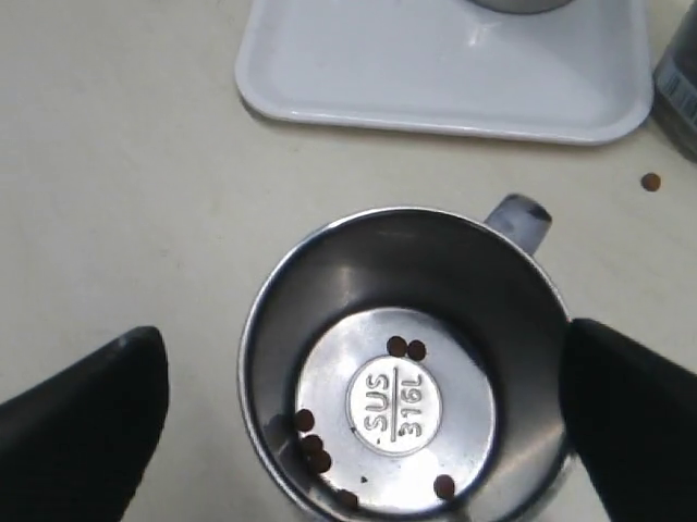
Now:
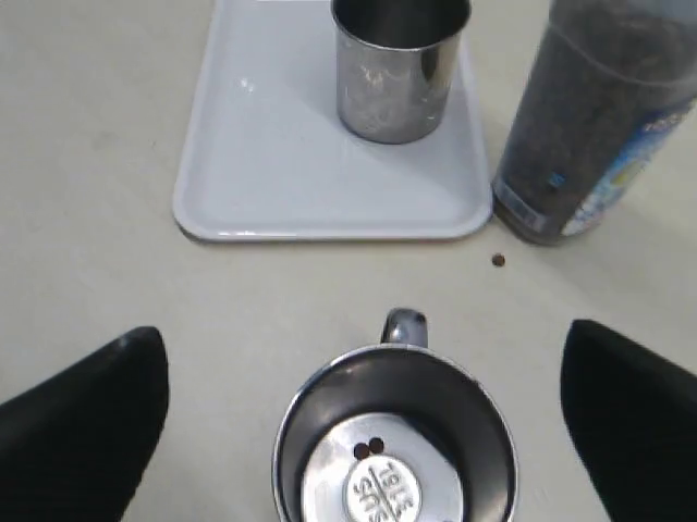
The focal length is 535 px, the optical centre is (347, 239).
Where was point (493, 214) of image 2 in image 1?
[650, 118]
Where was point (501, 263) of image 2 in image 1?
[654, 186]
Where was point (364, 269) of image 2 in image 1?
[465, 173]
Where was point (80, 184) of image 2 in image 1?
[132, 39]
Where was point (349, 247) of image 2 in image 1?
[448, 144]
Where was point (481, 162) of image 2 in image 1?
[643, 45]
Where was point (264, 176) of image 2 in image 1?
[349, 46]
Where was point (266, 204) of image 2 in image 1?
[348, 81]
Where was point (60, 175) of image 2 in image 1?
[111, 27]
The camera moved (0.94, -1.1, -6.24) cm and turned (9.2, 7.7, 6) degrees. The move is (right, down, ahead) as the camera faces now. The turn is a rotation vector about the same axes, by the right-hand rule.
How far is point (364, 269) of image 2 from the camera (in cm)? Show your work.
In image 1: (465, 173)
Lens distortion: small
With the camera's turn undone = (465, 173) rotated by (-9.2, -7.7, -6) degrees = (388, 252)
Parallax in x = 388 - 364 = 24 px
Pixels from centre = 388 - 347 = 41 px
Depth = (focal length * move right - pixels from centre * move ahead) / parallax = (535 * 0.94 - 41 * (-6.24)) / 24 = (502.9 - (-255.84)) / 24 = 758.74 / 24 = 31.6 cm
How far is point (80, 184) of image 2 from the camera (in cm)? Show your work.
In image 1: (132, 39)
Lens distortion: small
With the camera's turn undone = (132, 39) rotated by (-9.2, -7.7, -6) degrees = (39, 150)
Parallax in x = 39 - 80 = -41 px
Pixels from centre = 39 - 347 = -308 px
Depth = (focal length * move right - pixels from centre * move ahead) / parallax = (535 * 0.94 - (-308) * (-6.24)) / (-41) = (502.9 - 1921.92) / (-41) = -1419.02 / (-41) = 34.6 cm
